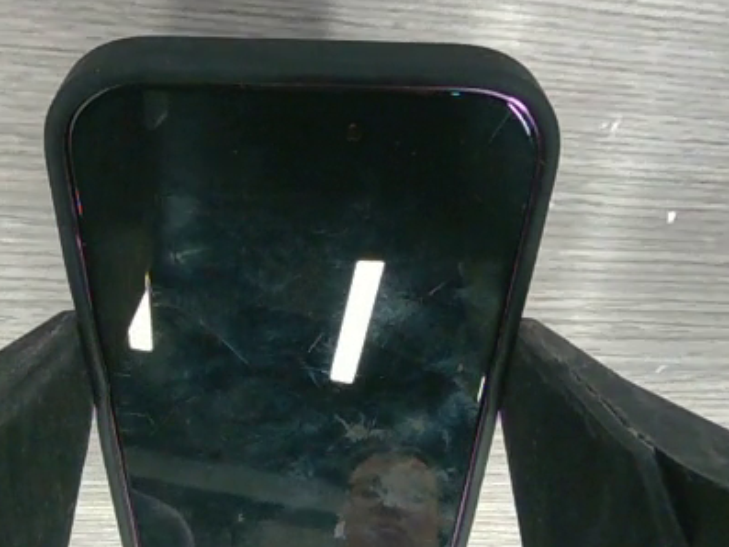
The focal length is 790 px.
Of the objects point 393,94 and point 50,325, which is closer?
point 393,94

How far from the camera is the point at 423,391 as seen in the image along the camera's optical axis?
0.138m

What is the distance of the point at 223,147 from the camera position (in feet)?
0.361

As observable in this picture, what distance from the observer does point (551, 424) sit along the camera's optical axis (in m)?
0.114

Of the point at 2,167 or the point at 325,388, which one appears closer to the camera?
the point at 325,388

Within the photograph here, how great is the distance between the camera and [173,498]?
14.9cm

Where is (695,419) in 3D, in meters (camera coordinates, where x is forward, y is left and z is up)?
(0.097, -0.039, -0.017)

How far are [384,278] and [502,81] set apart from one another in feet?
0.113

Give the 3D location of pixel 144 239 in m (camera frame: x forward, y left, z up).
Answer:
(0.117, 0.033, 0.005)

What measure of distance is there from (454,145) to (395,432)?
56mm

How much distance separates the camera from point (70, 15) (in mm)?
158

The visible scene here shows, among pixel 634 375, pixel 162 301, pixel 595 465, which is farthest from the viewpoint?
pixel 634 375

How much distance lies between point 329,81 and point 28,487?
0.070 metres

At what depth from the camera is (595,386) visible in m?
0.108

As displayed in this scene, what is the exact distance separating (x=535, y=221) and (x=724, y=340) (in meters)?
0.142

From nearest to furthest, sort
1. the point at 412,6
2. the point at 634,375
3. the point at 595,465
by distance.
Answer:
the point at 595,465
the point at 412,6
the point at 634,375

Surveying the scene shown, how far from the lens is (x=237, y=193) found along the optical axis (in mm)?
114

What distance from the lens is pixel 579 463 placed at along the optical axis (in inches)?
4.07

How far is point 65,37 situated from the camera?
16.0 cm

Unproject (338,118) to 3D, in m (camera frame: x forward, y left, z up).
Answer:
(0.109, 0.004, 0.022)

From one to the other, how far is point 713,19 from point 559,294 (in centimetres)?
7.7

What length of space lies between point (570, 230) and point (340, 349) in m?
0.098

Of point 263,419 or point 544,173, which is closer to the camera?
point 544,173
